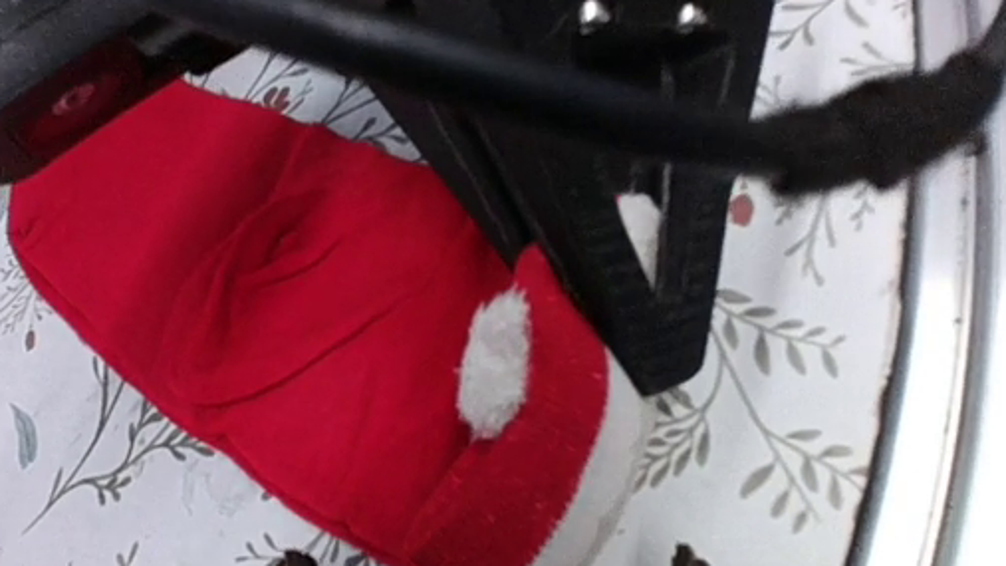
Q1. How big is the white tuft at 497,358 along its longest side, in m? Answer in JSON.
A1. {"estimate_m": 0.023}

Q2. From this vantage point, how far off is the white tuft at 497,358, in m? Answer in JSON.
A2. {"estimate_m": 0.102}

